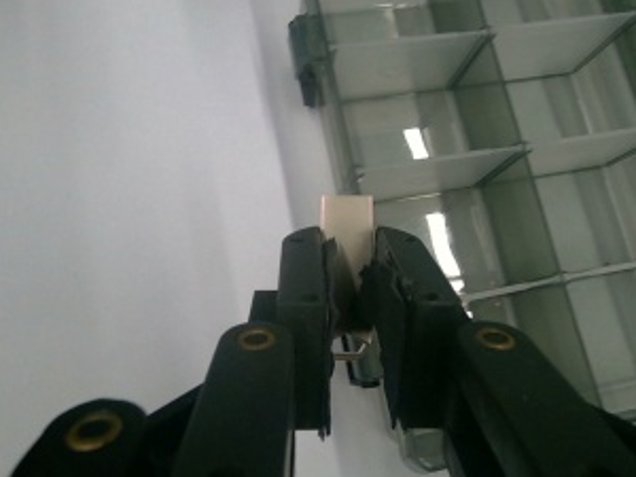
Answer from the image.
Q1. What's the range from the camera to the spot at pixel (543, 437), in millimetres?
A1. About 50 mm.

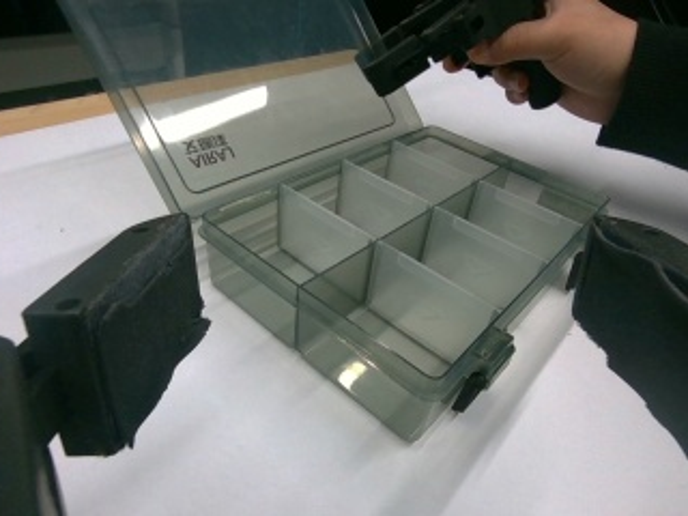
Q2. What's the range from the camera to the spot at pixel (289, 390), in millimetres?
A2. About 194 mm.

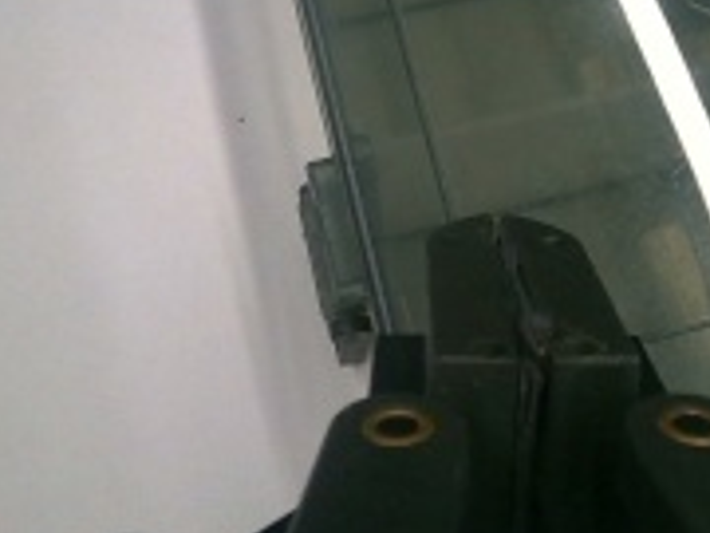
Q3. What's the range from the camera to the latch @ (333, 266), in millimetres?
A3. About 124 mm.

